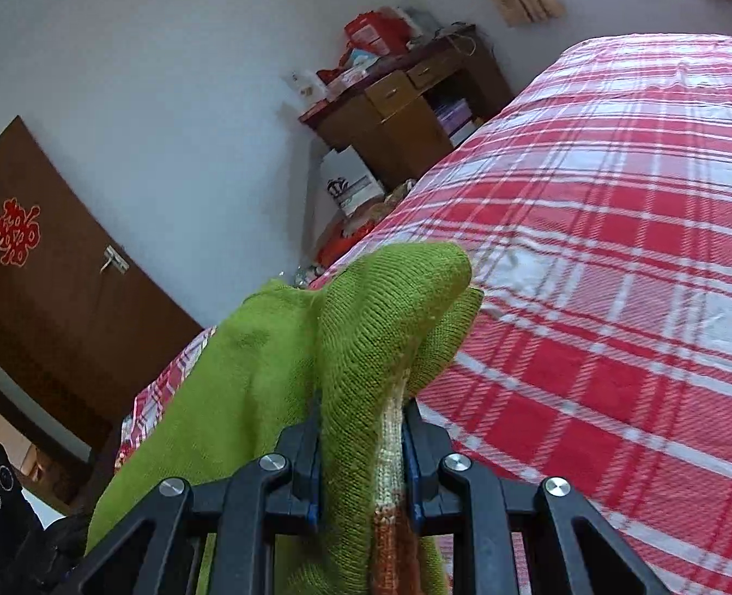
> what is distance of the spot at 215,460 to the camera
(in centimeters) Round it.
13 cm
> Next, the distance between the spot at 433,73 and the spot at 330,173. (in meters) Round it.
0.78 m
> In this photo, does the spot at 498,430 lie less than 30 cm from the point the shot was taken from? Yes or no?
Yes
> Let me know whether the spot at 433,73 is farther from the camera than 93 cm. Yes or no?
Yes
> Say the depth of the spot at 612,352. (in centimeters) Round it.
14 cm
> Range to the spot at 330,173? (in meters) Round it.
1.72 m
